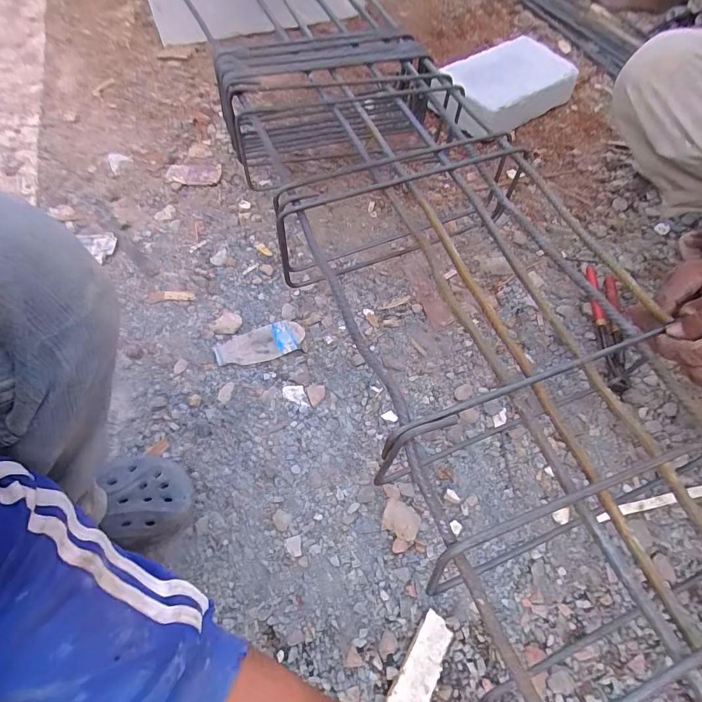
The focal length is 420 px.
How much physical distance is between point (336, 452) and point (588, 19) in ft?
5.058

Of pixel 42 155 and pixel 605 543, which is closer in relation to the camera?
pixel 605 543

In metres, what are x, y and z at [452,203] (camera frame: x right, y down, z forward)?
(0.206, -0.300, 0.854)

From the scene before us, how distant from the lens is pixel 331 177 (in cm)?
79.8

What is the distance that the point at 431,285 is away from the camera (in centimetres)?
73.2

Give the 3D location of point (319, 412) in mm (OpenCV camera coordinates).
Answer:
(-46, 88, 602)

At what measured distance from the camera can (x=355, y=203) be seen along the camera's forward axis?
33.10 inches

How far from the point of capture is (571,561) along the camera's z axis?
50.5 cm

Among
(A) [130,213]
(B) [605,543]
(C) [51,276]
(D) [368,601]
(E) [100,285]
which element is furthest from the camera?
(A) [130,213]

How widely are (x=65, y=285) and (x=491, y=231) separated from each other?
2.382 feet

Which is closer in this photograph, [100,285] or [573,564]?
[100,285]

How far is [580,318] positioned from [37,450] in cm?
72.6

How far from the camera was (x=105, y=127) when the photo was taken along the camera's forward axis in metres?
0.897

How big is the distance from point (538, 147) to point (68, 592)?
3.602ft

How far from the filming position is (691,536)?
0.519 meters

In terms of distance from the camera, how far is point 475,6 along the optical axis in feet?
4.315

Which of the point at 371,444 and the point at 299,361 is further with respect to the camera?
the point at 299,361

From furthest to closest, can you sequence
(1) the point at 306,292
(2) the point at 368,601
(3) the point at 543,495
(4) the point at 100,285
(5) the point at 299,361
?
(1) the point at 306,292 > (5) the point at 299,361 > (3) the point at 543,495 > (2) the point at 368,601 > (4) the point at 100,285

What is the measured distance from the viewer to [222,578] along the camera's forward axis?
49.6 centimetres

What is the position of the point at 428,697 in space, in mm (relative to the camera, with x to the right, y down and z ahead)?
(80, 358, 434)

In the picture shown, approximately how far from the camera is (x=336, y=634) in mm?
469

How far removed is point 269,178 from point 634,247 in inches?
28.18

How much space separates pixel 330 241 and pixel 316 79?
0.254 metres
